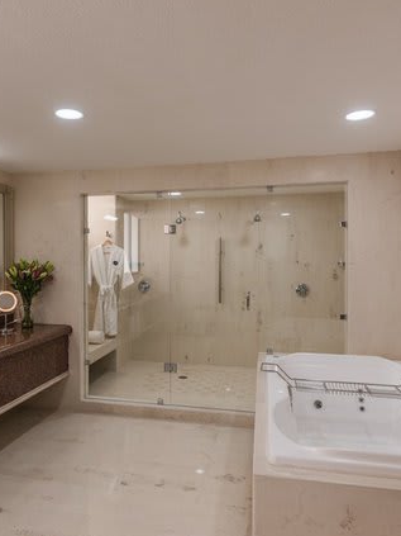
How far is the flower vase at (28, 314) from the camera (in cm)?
361.8
